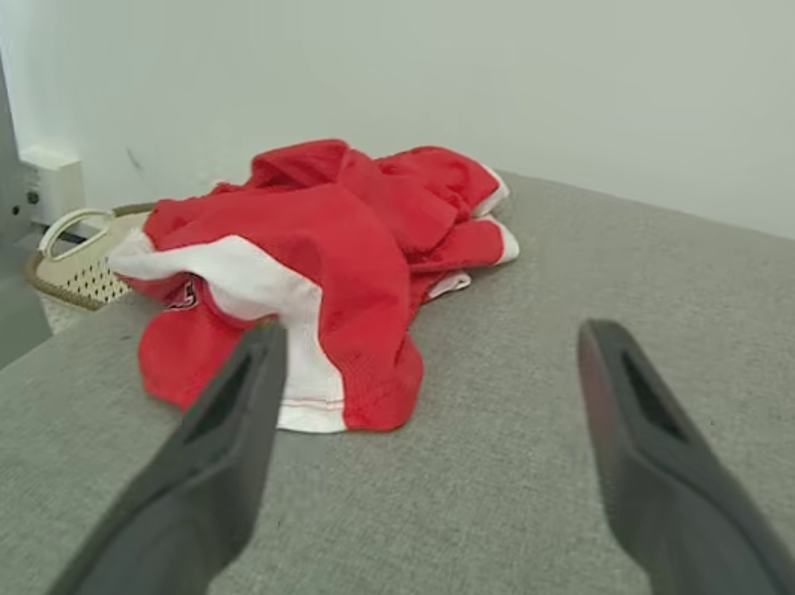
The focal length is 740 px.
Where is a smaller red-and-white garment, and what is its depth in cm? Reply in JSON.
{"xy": [301, 262], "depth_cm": 30.5}
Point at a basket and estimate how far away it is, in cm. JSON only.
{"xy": [86, 256], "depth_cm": 84.7}
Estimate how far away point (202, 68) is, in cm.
82.0
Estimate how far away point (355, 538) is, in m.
0.246
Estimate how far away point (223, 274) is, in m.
0.306
